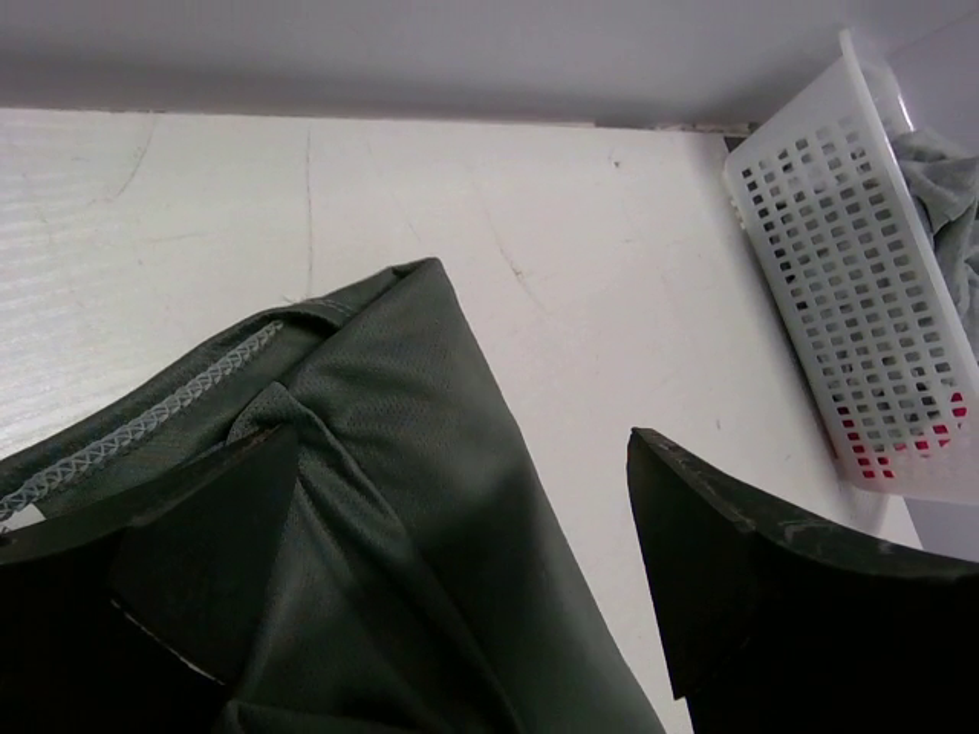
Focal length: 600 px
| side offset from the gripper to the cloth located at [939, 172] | Right: 285 mm |
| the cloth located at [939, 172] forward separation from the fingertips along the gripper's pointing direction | 244 mm |
